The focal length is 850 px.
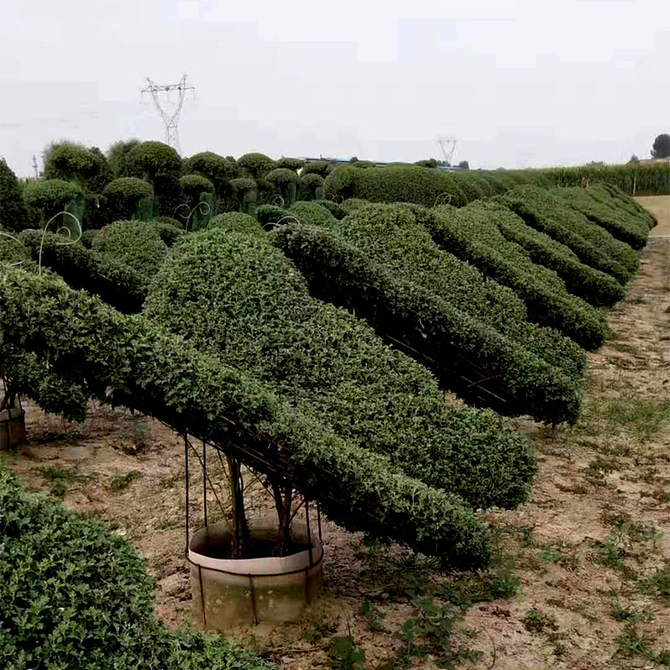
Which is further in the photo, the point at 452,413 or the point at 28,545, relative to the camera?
the point at 452,413

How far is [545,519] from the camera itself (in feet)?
18.7

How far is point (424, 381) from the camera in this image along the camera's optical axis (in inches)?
164

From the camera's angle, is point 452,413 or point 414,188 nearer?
point 452,413

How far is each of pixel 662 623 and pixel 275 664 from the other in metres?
2.00

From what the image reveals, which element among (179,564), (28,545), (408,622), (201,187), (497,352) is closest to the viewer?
(28,545)

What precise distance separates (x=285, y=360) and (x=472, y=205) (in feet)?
30.2

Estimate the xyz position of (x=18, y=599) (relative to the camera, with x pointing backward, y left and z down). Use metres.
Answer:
(-2.20, 0.82, 0.69)

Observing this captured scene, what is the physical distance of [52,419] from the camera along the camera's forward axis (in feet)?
25.8

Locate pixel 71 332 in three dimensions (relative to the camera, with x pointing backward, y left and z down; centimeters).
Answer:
(-288, 90, -1)

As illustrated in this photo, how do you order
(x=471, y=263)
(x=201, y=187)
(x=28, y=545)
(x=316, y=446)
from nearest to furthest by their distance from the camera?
(x=28, y=545) → (x=316, y=446) → (x=471, y=263) → (x=201, y=187)

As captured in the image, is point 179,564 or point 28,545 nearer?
point 28,545

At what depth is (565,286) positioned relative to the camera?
1117 cm

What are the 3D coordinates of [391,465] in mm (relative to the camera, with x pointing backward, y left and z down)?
(-3715, -248, 571)

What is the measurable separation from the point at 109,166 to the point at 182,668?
13932 millimetres

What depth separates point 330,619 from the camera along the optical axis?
414cm

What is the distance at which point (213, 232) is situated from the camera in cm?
415

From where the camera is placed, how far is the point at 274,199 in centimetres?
1934

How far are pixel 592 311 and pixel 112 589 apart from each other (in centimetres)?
761

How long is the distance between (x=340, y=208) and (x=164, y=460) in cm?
889

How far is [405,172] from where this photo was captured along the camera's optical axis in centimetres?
1856

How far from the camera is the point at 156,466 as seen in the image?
659 cm

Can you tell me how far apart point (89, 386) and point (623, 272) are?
12766 millimetres
